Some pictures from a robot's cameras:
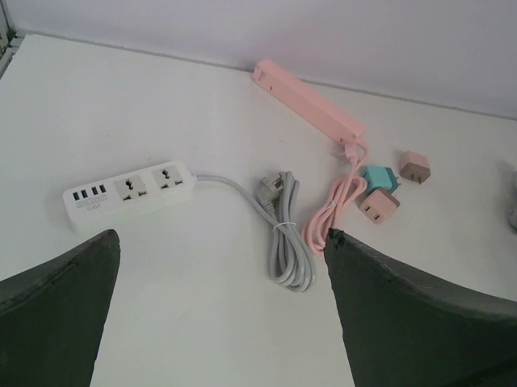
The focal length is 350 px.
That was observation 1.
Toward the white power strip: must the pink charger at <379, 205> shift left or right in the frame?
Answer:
Left
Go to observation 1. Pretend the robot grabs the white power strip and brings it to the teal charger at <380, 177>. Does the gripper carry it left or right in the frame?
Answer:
Right
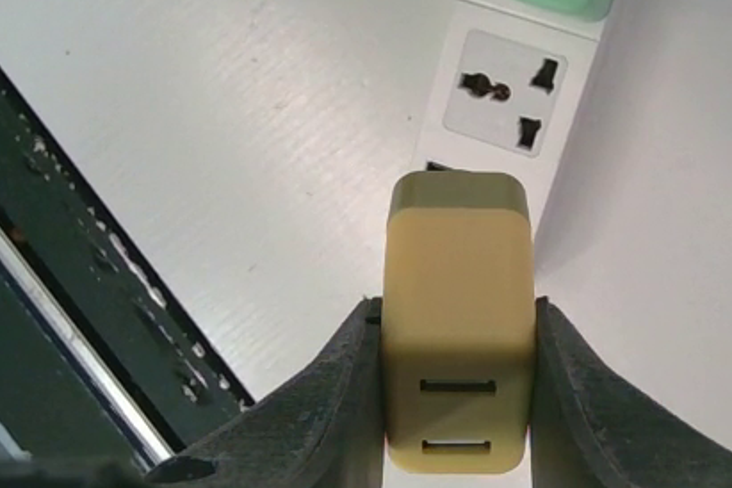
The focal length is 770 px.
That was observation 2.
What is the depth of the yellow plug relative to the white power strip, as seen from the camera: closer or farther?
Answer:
Closer
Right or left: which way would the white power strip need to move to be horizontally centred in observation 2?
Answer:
Left
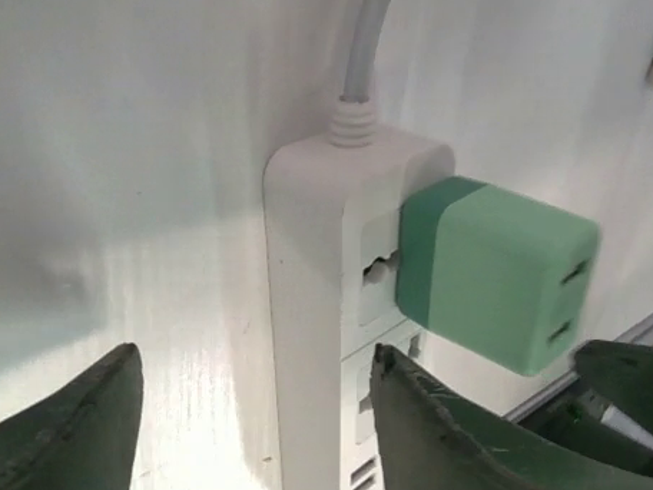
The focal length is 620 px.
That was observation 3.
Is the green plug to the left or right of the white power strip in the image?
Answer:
Right
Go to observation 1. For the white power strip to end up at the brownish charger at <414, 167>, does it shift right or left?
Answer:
Right
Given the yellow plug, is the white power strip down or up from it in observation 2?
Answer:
Up
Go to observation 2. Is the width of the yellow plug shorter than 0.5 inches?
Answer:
No
